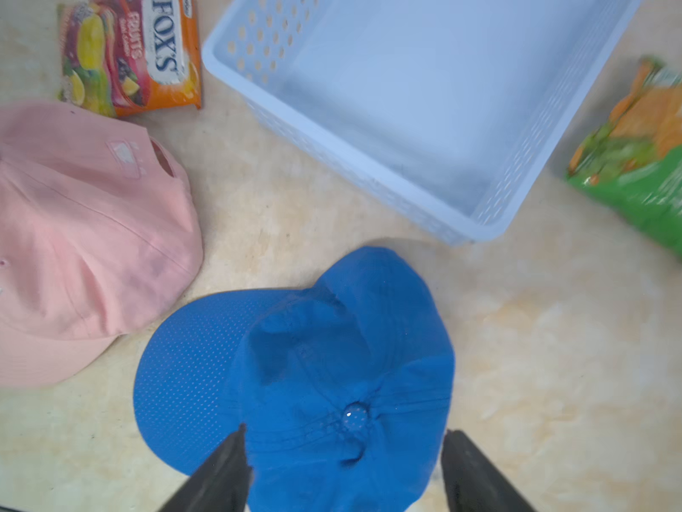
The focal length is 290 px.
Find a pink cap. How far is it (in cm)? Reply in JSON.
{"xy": [70, 217], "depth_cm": 20.0}
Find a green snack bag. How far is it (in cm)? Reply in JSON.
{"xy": [670, 164], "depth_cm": 21.0}
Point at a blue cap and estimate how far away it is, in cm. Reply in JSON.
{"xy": [324, 365], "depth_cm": 17.0}
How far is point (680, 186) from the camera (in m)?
0.209
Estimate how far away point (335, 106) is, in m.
0.279
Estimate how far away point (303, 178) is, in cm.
27.8
